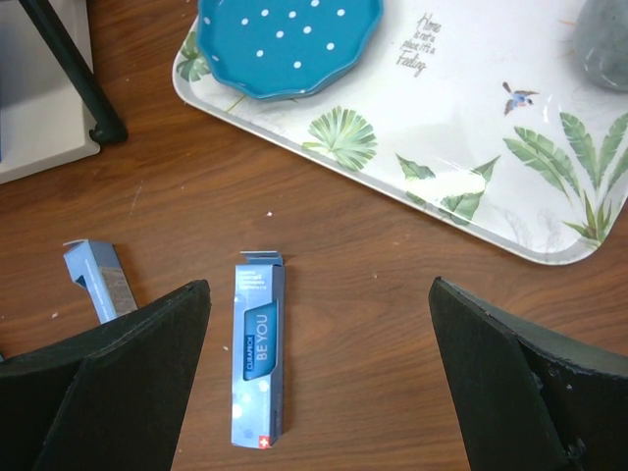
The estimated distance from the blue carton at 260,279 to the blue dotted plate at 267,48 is 23.5cm.
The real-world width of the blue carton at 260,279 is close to 4.6cm.
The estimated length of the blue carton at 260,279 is 17.2cm.
